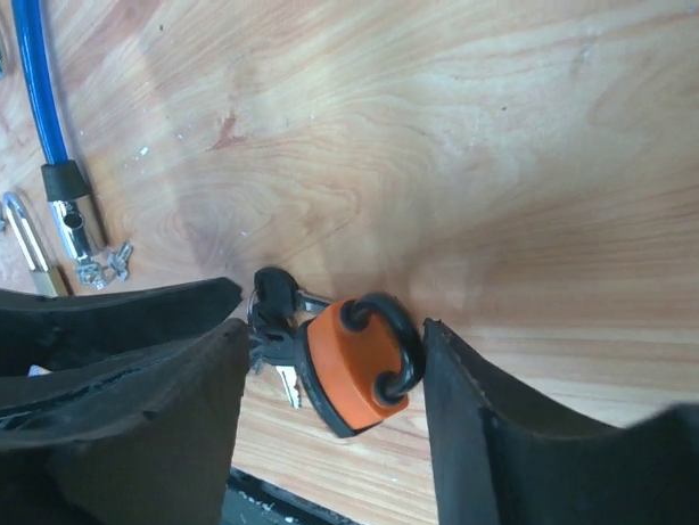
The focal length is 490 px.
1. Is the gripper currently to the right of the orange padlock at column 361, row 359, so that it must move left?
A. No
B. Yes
A. No
